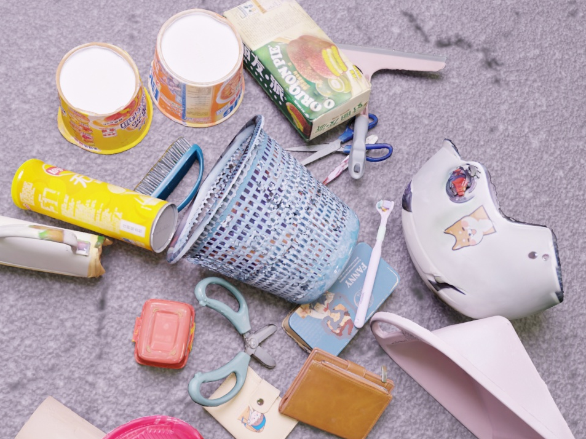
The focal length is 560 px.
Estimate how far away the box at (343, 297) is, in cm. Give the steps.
Edge pixels: (385, 261), (300, 347)
Real span parallel to the image plane ≈ 17.5 cm
Span in pixels = √((385 − 300)² + (347 − 261)²) = 121 px
Depth = focal length × real span / span in pixels = 560 × 17.5 / 121 = 81.0 cm
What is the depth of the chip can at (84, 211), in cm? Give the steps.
Edge pixels: (12, 178), (175, 230)
Real span parallel to the image plane ≈ 22.7 cm
Span in pixels = √((175 − 12)² + (230 − 178)²) = 171 px
Depth = focal length × real span / span in pixels = 560 × 22.7 / 171 = 74.3 cm
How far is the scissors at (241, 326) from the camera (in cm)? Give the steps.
Edge pixels: (223, 278), (214, 406)
Real span parallel to the image plane ≈ 17.1 cm
Span in pixels = √((223 − 214)² + (406 − 278)²) = 128 px
Depth = focal length × real span / span in pixels = 560 × 17.1 / 128 = 74.8 cm
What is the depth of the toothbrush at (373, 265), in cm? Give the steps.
Edge pixels: (386, 199), (355, 326)
Real span parallel to the image plane ≈ 18.5 cm
Span in pixels = √((386 − 355)² + (326 − 199)²) = 131 px
Depth = focal length × real span / span in pixels = 560 × 18.5 / 131 = 79.1 cm
